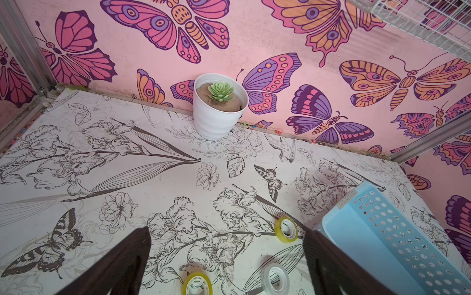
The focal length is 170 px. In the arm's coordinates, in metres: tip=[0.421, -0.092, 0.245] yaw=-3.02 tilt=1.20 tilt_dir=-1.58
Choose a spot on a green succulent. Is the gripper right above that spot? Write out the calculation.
Green succulent: at (221, 89)
Going straight down, the gripper lands at: (184, 275)
Offset right in the image: about 0.018 m
Offset up in the image: about 0.307 m
Image right, in the arm's axes = (cos(yaw), sin(yaw)) = (cos(-3.02), sin(-3.02)) = (-0.993, -0.121)
Image up, in the arm's axes = (-sin(yaw), cos(yaw)) = (0.121, -0.993)
Move = offset right * image right + offset up * image up = 0.018 * (-0.993, -0.121) + 0.307 * (0.121, -0.993) = (0.019, -0.307) m
Goal = tip + move = (0.421, -0.092) + (0.019, -0.307) = (0.440, -0.399) m
Distance to move = sqrt(0.019^2 + (-0.307)^2) = 0.308 m
Lined up (within 0.02 m)? 0.308 >= 0.02, so no
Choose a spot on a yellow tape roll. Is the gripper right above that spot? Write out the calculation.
Yellow tape roll: at (287, 221)
Going straight down, the gripper lands at: (184, 275)
Offset right in the image: about 0.202 m
Offset up in the image: about 0.089 m
Image right, in the arm's axes = (cos(yaw), sin(yaw)) = (cos(-3.02), sin(-3.02)) = (-0.993, -0.121)
Image up, in the arm's axes = (-sin(yaw), cos(yaw)) = (0.121, -0.993)
Move = offset right * image right + offset up * image up = 0.202 * (-0.993, -0.121) + 0.089 * (0.121, -0.993) = (-0.190, -0.113) m
Goal = tip + move = (0.421, -0.092) + (-0.190, -0.113) = (0.231, -0.205) m
Distance to move = sqrt((-0.190)^2 + (-0.113)^2) = 0.221 m
Lined up (within 0.02 m)? 0.221 >= 0.02, so no
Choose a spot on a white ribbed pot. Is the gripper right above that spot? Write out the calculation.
White ribbed pot: at (215, 122)
Going straight down, the gripper lands at: (184, 275)
Offset right in the image: about 0.016 m
Offset up in the image: about 0.247 m
Image right, in the arm's axes = (cos(yaw), sin(yaw)) = (cos(-3.02), sin(-3.02)) = (-0.993, -0.121)
Image up, in the arm's axes = (-sin(yaw), cos(yaw)) = (0.121, -0.993)
Move = offset right * image right + offset up * image up = 0.016 * (-0.993, -0.121) + 0.247 * (0.121, -0.993) = (0.014, -0.247) m
Goal = tip + move = (0.421, -0.092) + (0.014, -0.247) = (0.435, -0.339) m
Distance to move = sqrt(0.014^2 + (-0.247)^2) = 0.247 m
Lined up (within 0.02 m)? 0.247 >= 0.02, so no
